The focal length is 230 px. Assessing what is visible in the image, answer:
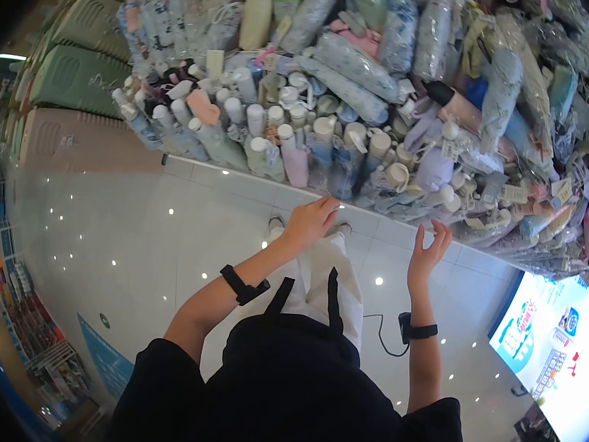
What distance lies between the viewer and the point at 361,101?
13.43 inches

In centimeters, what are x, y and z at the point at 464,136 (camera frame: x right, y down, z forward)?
(29.1, -14.9, 29.8)

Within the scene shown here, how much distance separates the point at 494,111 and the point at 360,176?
352 mm

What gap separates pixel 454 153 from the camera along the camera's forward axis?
307 millimetres

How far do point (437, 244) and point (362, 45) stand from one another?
39.0 centimetres

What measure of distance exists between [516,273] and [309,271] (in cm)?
162.1

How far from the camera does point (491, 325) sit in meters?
1.287

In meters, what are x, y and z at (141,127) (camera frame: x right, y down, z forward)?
(-0.493, -0.295, 0.574)

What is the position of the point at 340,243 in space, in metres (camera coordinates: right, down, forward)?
(0.254, 0.123, 1.254)

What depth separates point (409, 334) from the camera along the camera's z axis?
1.277 feet

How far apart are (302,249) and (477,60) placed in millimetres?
492

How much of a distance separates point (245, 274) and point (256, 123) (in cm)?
29.4

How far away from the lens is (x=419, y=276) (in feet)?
1.267

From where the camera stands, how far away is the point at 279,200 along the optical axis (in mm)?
1367

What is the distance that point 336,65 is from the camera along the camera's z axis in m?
0.304

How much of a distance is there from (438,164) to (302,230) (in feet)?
0.874

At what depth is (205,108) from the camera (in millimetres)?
420

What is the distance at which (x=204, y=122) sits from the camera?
0.445m
